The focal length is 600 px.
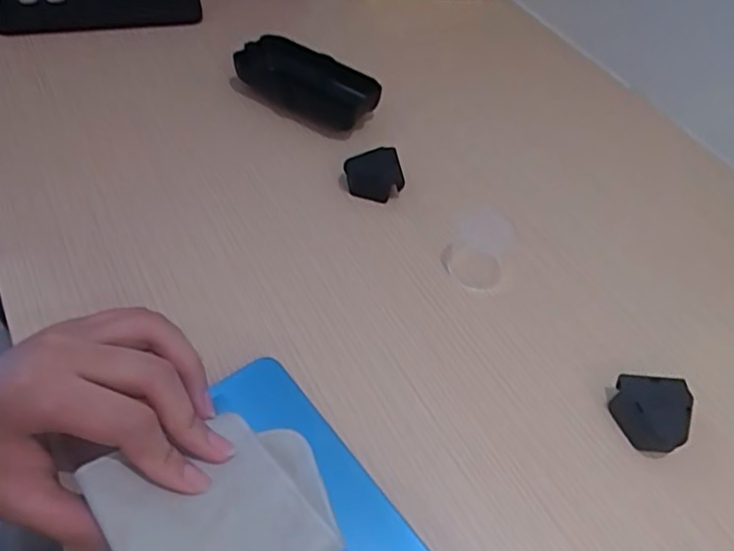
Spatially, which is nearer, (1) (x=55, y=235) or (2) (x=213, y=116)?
(1) (x=55, y=235)

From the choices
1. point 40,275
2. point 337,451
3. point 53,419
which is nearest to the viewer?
point 53,419

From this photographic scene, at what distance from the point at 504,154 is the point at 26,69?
0.376m

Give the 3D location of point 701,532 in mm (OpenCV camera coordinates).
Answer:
(159, 122, 289)

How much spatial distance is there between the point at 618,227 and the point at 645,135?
0.106m

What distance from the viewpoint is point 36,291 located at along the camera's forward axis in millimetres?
336

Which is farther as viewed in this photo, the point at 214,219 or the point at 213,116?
the point at 213,116

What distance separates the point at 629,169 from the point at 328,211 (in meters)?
0.218

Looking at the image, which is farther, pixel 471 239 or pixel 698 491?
pixel 471 239

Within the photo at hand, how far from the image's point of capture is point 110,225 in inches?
14.75

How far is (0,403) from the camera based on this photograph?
23.2cm

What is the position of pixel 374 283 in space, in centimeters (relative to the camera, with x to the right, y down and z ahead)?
(0.5, 0.4, 35.1)

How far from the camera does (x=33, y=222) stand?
364 mm

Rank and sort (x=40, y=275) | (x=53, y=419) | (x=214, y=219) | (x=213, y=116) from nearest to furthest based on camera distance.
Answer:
(x=53, y=419) < (x=40, y=275) < (x=214, y=219) < (x=213, y=116)

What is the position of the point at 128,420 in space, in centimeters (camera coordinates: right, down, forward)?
(-9.5, 5.8, 23.8)

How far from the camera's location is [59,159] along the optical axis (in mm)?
413

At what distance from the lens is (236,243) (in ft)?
1.207

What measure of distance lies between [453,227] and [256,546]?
0.229m

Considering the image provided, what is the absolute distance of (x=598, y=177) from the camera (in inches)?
16.52

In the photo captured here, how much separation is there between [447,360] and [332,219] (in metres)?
0.118

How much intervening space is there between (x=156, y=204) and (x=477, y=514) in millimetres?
267

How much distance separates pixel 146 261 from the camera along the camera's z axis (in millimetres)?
355

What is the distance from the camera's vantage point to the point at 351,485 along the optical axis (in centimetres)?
27.6
